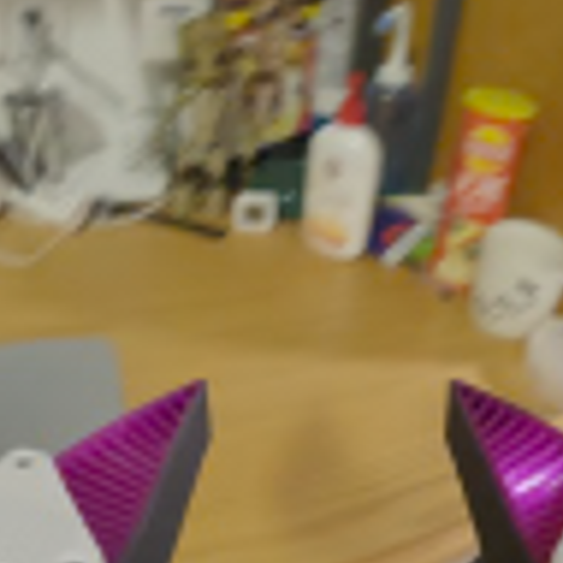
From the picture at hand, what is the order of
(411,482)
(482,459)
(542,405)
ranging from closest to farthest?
1. (482,459)
2. (411,482)
3. (542,405)

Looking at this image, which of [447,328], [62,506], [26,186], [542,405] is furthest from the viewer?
[26,186]

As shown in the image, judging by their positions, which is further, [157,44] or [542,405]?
[157,44]

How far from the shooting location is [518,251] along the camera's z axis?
0.456 m

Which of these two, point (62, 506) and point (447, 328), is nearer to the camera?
point (62, 506)

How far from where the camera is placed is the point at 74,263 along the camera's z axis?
20.00 inches

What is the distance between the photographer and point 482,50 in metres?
0.537

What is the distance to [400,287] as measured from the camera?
1.776 feet

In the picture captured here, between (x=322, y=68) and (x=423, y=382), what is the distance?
512 millimetres

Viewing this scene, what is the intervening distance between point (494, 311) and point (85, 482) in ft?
1.480

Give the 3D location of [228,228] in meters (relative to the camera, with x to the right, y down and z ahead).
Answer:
(-0.062, -0.060, 0.594)

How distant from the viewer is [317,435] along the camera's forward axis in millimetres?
385

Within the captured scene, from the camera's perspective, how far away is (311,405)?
409 millimetres

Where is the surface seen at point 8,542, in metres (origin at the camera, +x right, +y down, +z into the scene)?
(-0.051, 0.051, 0.076)

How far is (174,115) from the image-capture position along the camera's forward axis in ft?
2.128

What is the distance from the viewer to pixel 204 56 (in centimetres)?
60.8

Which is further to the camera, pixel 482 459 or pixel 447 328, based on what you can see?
pixel 447 328

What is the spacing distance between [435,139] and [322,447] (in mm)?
434

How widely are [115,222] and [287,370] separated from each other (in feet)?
0.900

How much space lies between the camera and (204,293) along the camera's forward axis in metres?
0.502

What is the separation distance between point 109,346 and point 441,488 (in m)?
0.256

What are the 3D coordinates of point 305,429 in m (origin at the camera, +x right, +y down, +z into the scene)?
(0.017, 0.115, 0.388)

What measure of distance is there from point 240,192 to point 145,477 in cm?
52.6
